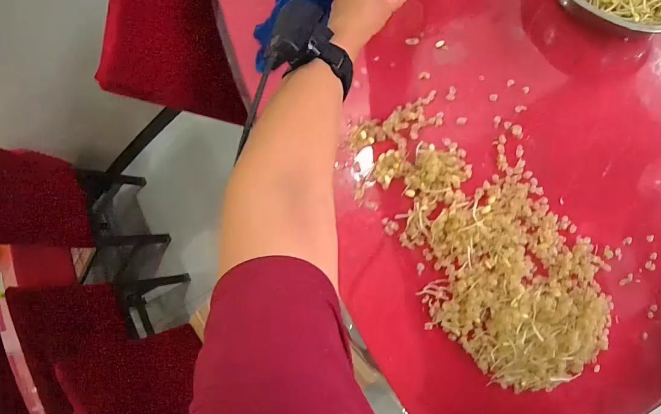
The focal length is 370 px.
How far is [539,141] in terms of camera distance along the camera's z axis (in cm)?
36.5

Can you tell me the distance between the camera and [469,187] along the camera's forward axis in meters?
0.389

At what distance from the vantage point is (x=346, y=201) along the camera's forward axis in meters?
0.456

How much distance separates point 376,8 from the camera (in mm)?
354

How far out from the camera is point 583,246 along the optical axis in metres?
0.332

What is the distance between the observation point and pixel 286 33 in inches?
10.66
